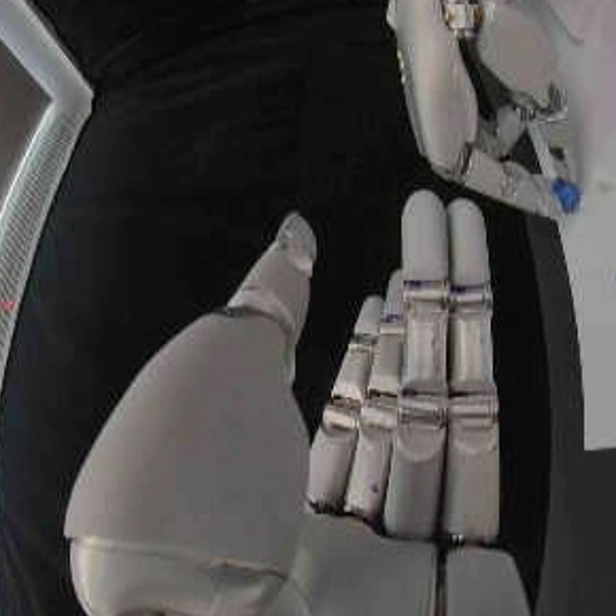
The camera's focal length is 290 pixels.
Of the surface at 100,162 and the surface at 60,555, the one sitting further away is the surface at 100,162.
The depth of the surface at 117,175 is 0.909 m.
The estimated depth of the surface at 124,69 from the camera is 1.129 m.
